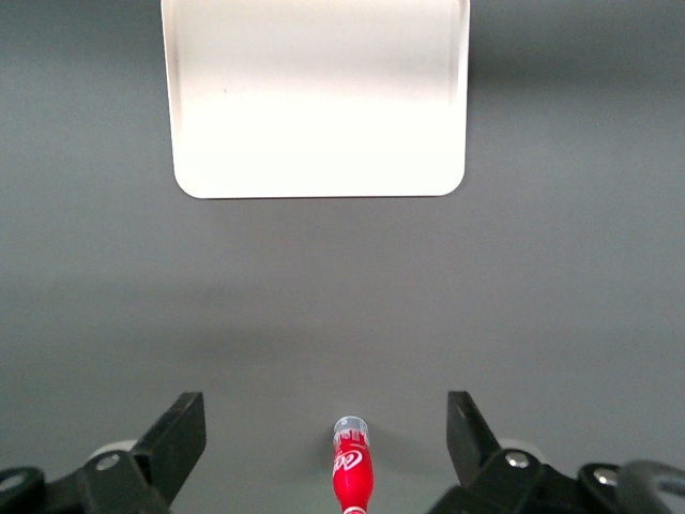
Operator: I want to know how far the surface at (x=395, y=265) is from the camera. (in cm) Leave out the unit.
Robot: 57.1
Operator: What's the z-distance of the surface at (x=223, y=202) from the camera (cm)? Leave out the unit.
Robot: 54.7
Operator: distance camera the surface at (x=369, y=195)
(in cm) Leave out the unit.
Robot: 55.2
